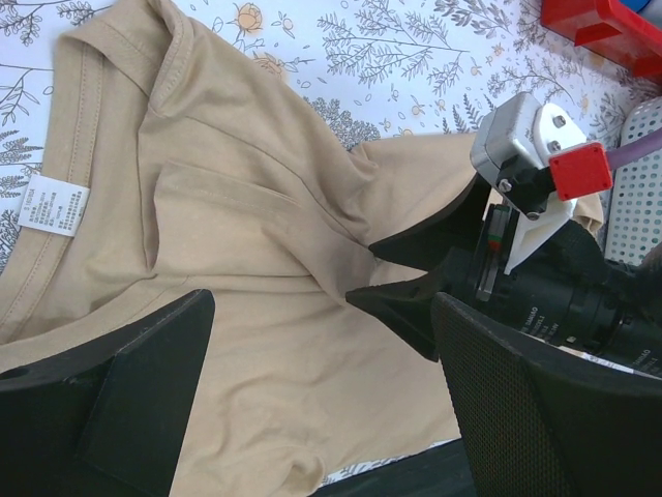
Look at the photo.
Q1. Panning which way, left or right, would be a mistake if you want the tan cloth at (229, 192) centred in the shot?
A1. right

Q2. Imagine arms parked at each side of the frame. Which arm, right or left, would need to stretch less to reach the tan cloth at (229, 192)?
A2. left

